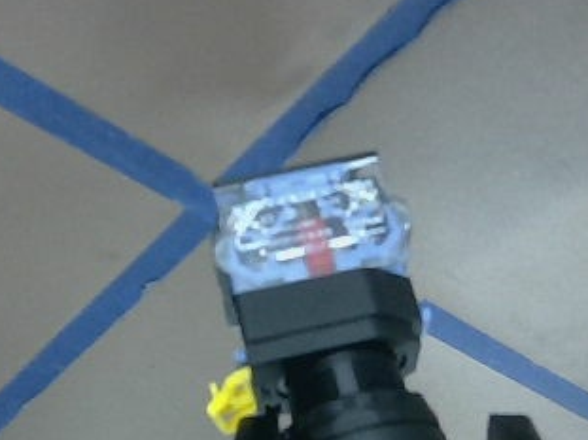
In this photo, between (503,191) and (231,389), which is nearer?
(231,389)

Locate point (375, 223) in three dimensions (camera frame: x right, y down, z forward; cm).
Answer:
(1.5, 0.1, 15.8)

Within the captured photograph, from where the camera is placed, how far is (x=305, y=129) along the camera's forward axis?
211mm

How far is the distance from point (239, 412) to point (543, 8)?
11.0 centimetres

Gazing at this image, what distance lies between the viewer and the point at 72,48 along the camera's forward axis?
189 millimetres

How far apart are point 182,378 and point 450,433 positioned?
10.2 centimetres

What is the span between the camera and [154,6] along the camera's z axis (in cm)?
18.5

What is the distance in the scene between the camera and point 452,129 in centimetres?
21.7

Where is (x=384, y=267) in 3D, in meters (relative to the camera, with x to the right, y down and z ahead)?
(0.016, 0.008, 0.155)

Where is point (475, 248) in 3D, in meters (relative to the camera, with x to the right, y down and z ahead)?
(0.051, 0.008, 0.246)

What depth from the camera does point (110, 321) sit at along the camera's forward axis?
0.247 metres

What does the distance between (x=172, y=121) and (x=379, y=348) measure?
0.267ft

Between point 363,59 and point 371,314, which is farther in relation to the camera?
point 363,59

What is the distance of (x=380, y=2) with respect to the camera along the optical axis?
19.1 centimetres

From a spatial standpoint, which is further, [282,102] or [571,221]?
[571,221]

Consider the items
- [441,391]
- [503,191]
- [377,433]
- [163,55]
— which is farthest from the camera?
[441,391]

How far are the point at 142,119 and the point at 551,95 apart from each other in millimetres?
97

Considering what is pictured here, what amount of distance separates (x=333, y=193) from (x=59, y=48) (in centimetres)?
7.1

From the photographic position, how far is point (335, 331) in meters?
0.147

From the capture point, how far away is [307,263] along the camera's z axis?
0.154m

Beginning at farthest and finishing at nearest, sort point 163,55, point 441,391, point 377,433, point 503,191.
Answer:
point 441,391
point 503,191
point 163,55
point 377,433

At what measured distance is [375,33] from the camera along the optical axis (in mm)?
196

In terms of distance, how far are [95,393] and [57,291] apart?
45 mm
